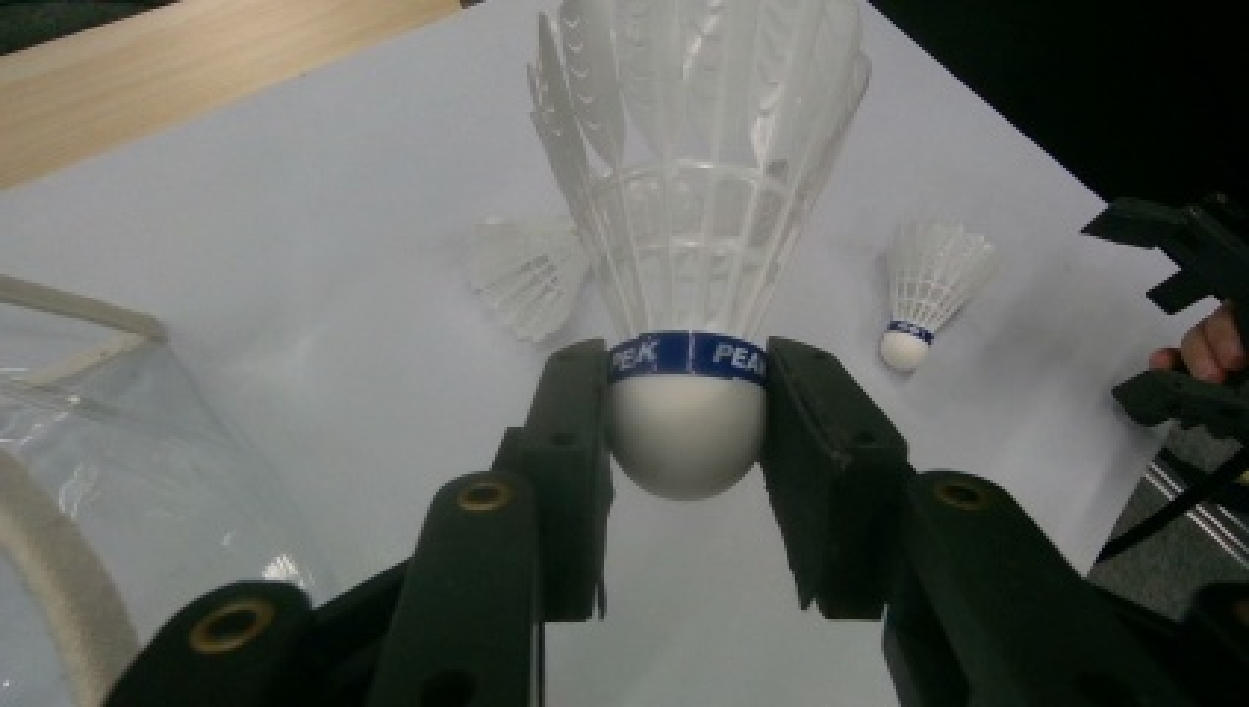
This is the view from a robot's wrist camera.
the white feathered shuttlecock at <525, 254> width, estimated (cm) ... 6.0
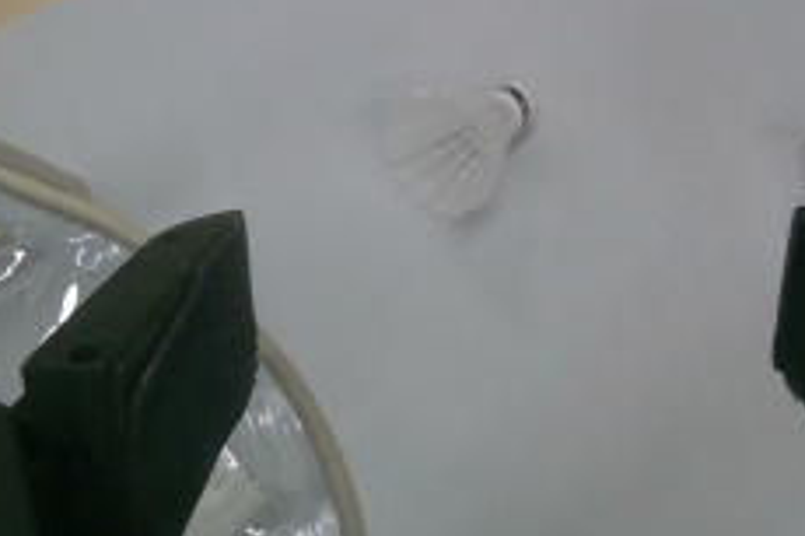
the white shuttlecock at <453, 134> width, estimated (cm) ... 6.1
